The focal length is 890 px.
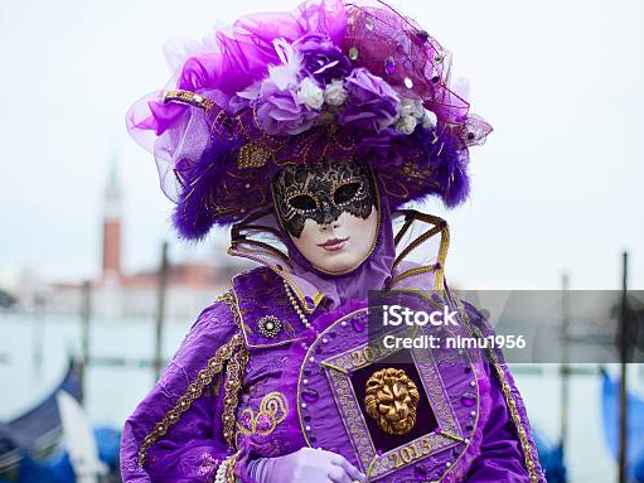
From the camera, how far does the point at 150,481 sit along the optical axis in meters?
1.44

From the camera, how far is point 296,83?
55.7 inches

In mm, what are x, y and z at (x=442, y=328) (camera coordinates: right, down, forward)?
(206, 148, 1522)

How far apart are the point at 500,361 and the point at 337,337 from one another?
30cm

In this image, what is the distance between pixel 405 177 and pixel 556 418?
1533 centimetres

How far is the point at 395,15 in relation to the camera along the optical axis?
1.49 metres

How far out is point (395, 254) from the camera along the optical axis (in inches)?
64.3

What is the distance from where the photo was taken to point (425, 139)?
4.98 ft

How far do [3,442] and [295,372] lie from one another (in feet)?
18.3

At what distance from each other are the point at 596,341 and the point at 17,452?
14.9ft

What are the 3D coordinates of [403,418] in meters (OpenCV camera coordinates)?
(0.13, 0.28, 1.42)

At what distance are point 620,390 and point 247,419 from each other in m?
5.27

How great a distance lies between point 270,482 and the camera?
53.5 inches

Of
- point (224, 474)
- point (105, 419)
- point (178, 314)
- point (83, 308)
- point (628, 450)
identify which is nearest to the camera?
point (224, 474)

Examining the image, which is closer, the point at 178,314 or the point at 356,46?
the point at 356,46

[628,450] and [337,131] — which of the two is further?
[628,450]

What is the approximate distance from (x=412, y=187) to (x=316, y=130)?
25cm

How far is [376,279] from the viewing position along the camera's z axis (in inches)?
62.3

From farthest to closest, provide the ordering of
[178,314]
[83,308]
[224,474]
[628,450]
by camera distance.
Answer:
1. [178,314]
2. [83,308]
3. [628,450]
4. [224,474]

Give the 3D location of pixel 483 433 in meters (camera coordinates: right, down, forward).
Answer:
(0.27, 0.32, 1.49)

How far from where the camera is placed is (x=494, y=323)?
5.29 ft

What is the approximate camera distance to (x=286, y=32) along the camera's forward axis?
1.51 metres

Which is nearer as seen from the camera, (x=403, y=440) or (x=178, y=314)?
(x=403, y=440)
